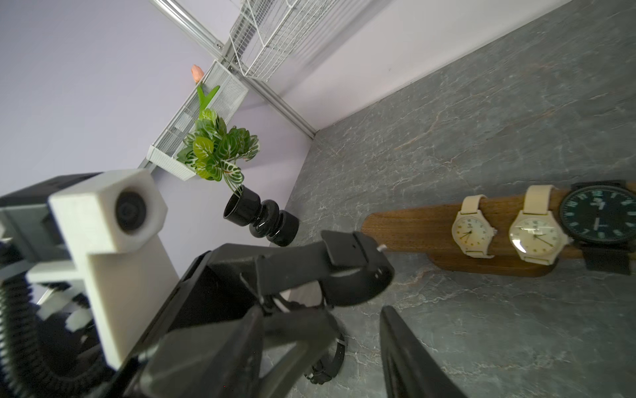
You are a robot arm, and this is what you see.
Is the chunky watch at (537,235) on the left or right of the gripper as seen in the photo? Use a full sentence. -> To center on the chunky watch at (537,235), the arm must translate right.
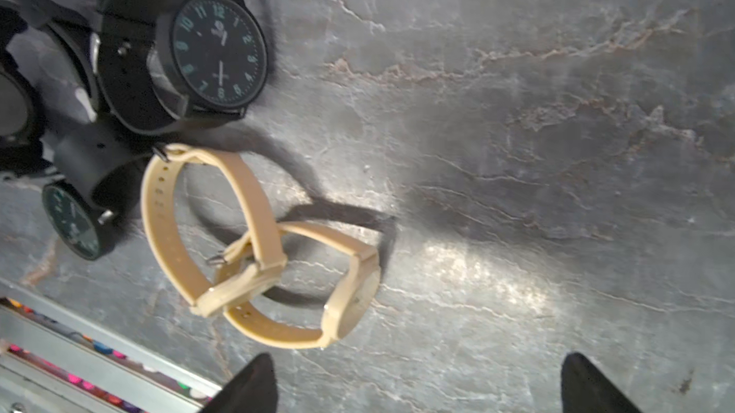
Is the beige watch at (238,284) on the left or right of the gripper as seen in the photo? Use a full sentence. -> To center on the beige watch at (238,284), the arm must translate left.
